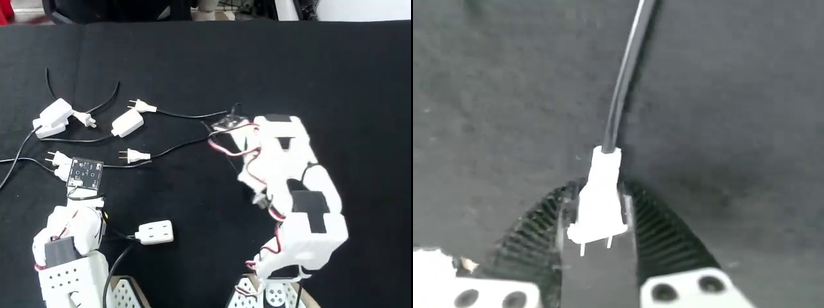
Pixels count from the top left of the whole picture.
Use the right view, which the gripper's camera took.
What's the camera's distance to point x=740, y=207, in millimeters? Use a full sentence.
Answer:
The depth of point x=740, y=207 is 114 millimeters.
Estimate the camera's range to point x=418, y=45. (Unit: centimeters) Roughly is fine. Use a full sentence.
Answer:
Point x=418, y=45 sits 10 centimeters from the camera.
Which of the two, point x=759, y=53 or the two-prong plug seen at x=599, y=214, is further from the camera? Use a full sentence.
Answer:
For point x=759, y=53 versus the two-prong plug seen at x=599, y=214, the deeper object is the two-prong plug seen at x=599, y=214.
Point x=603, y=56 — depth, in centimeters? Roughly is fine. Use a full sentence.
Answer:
Point x=603, y=56 is at a depth of 9 centimeters.
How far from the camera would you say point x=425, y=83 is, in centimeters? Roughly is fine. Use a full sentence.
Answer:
Looking through the camera, point x=425, y=83 is about 11 centimeters away.
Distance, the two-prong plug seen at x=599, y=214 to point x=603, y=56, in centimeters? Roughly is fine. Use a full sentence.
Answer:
A straight line from the two-prong plug seen at x=599, y=214 to point x=603, y=56 would be 6 centimeters long.
